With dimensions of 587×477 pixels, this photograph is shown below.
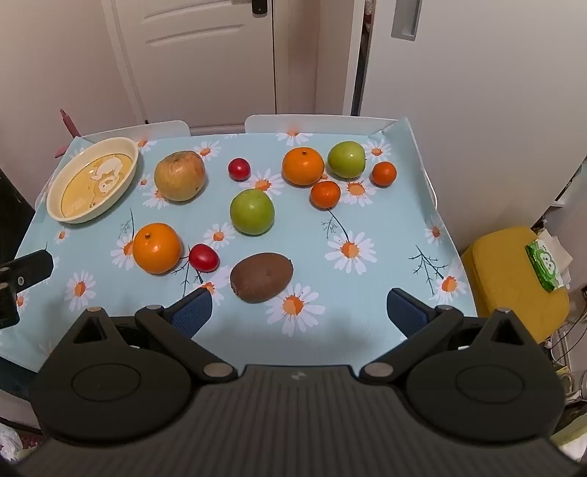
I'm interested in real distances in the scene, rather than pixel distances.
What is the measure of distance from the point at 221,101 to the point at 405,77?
112.2 centimetres

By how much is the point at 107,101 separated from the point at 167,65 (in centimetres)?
36.2

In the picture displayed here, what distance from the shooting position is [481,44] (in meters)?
0.349

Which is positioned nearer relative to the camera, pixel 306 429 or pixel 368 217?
pixel 306 429

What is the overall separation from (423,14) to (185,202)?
0.508m

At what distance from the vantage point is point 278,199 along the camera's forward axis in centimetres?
37.8

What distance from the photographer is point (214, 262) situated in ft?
0.984

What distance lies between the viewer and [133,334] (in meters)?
0.077

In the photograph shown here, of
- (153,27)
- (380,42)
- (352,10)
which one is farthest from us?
(153,27)

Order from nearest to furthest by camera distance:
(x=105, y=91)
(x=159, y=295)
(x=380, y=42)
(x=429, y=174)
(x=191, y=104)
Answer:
1. (x=159, y=295)
2. (x=380, y=42)
3. (x=429, y=174)
4. (x=105, y=91)
5. (x=191, y=104)

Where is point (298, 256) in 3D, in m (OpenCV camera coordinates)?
(0.002, 0.036, 0.325)

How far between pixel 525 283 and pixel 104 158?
1.173 m

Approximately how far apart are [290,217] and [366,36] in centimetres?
35.2

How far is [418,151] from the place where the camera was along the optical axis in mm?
371

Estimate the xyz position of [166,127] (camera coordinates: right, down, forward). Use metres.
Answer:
(-0.242, -0.182, 0.447)

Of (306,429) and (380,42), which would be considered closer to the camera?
(306,429)

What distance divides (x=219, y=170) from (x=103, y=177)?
23.1 cm

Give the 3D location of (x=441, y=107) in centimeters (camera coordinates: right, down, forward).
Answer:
(30.7, -25.1, 48.3)

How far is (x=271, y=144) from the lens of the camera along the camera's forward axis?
0.450 m

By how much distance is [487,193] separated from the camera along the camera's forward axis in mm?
694

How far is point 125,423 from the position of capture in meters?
0.033

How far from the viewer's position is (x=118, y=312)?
27.1cm

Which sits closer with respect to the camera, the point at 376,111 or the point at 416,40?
the point at 416,40
